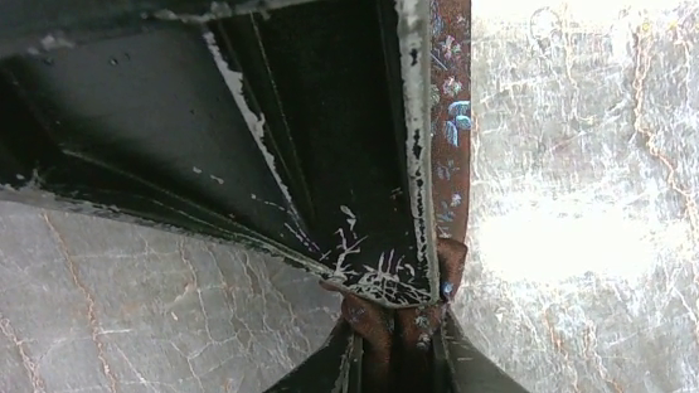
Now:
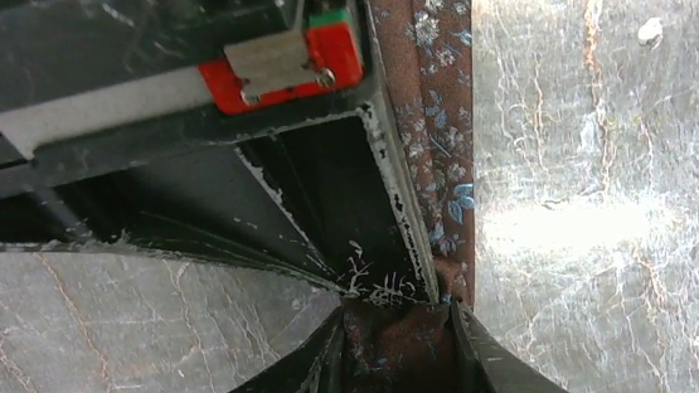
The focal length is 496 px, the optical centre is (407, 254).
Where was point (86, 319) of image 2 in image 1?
[72, 252]
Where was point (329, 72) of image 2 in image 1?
moved
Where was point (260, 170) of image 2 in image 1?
moved
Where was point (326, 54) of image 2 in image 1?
moved
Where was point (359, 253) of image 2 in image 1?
moved
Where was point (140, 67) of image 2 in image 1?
out of view
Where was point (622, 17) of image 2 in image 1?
out of view
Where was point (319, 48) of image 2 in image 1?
moved
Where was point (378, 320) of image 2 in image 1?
moved
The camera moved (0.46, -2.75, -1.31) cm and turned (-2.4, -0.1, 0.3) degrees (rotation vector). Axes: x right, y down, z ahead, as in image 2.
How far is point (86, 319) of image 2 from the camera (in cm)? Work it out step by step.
Same point in image 1: (72, 252)
Lens distortion: small
With the camera's turn undone = (72, 252) rotated by (2.4, 0.1, -0.3) degrees = (73, 233)
Shift in y = 233 − 319 = -86 px
Pixels from centre = 233 − 254 = -21 px
Depth = (focal length × move down − pixels from centre × move ahead) ÷ shift = (496 × (-2.75) − (-21) × (-1.31)) ÷ (-86) = (-1364 − 27.51) ÷ (-86) = -1391.51 ÷ (-86) = 16.2 cm
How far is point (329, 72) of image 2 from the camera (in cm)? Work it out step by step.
Same point in image 1: it moved, so can't triangulate
Depth by eye ≈ 6.8 cm
